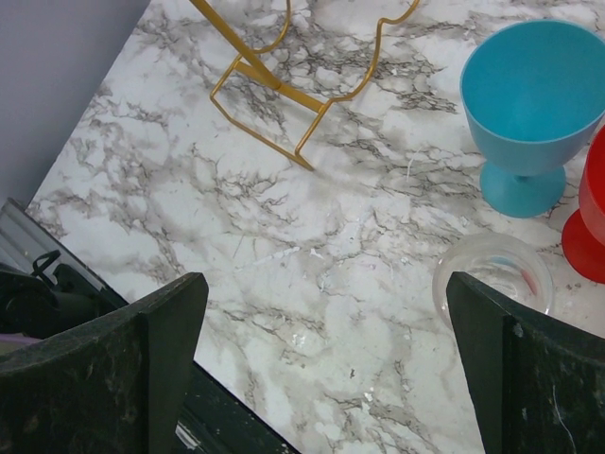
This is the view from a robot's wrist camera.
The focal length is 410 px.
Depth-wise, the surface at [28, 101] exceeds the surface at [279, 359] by 237 mm.
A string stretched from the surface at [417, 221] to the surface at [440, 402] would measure 170 mm.
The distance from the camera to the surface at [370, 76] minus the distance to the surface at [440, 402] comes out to 113 mm.
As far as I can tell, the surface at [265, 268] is 469 mm from the camera.
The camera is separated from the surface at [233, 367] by 457 mm.
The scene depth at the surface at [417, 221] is 405 mm.
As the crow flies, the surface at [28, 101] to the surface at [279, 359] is 569 mm.
